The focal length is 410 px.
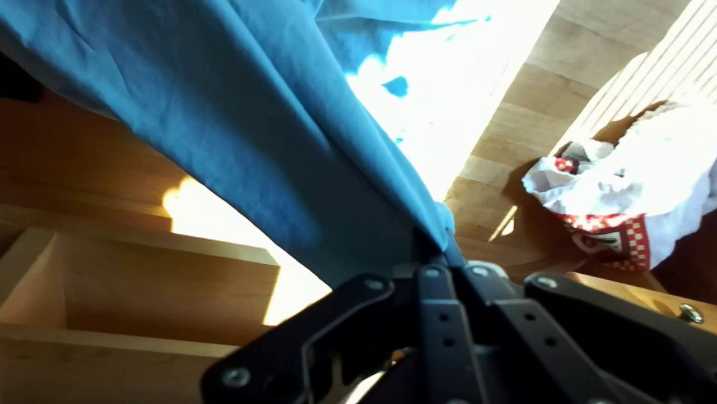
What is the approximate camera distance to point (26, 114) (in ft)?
1.267

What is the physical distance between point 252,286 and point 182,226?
0.192 m

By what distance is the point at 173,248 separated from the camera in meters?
0.299

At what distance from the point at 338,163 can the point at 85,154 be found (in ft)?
1.251

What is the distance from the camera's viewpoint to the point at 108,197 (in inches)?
17.63

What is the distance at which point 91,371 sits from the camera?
240mm

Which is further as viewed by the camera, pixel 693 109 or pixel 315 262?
pixel 693 109

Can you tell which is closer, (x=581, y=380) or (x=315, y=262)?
(x=581, y=380)

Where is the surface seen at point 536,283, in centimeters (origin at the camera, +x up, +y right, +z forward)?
(-2.3, 5.1, 12.0)

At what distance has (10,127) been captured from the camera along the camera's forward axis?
39.2cm

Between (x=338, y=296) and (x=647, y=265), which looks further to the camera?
(x=647, y=265)

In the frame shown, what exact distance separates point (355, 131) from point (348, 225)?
3.8cm

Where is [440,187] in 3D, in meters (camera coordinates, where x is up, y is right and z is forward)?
(0.021, 0.095, 0.494)

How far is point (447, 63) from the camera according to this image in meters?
0.396

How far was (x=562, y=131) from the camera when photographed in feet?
1.523

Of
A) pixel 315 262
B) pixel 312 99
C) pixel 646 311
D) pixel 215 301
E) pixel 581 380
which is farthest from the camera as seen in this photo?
pixel 215 301

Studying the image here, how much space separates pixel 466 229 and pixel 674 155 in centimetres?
24.1

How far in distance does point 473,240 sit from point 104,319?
42.7 centimetres

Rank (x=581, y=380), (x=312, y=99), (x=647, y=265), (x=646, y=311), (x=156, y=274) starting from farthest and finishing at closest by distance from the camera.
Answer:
(x=647, y=265) > (x=156, y=274) > (x=312, y=99) > (x=646, y=311) > (x=581, y=380)

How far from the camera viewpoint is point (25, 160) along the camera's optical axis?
414mm

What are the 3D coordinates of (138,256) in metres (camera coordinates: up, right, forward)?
(-0.037, -0.162, 0.298)

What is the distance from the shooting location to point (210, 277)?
1.047ft

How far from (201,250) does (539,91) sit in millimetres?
362
